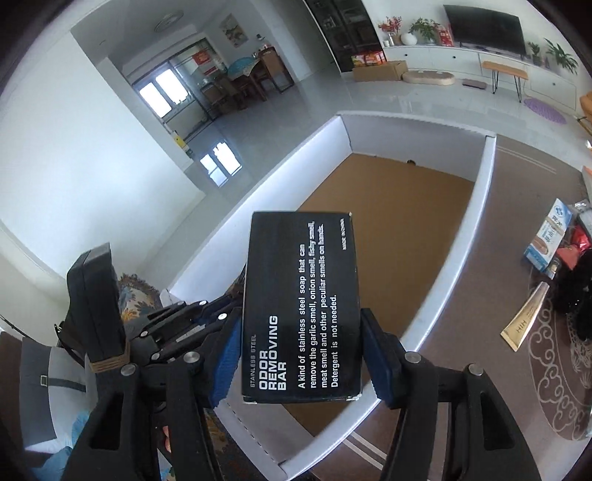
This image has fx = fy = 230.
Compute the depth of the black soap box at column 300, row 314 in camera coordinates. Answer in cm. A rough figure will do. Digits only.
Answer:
10
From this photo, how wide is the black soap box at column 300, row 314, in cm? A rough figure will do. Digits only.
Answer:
6
